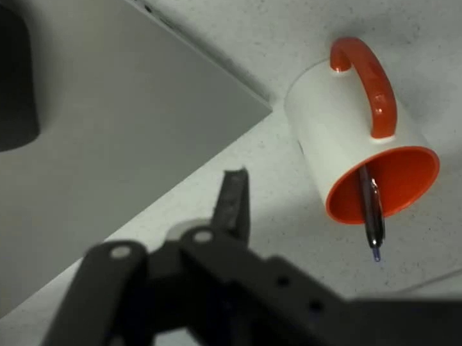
If you measured the mug with a tape, what would you get along its longest side? 12.6 centimeters
Camera-to-mug range? 30.4 centimeters
